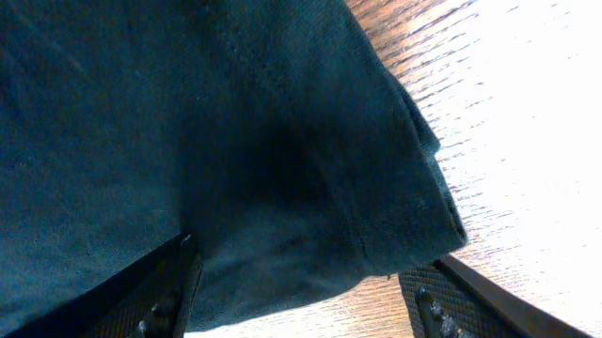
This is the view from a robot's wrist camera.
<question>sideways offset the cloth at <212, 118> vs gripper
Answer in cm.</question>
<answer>That's 2.1 centimetres to the left.</answer>
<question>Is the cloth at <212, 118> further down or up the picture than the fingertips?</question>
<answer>In the picture, the cloth at <212, 118> appears further up.</answer>
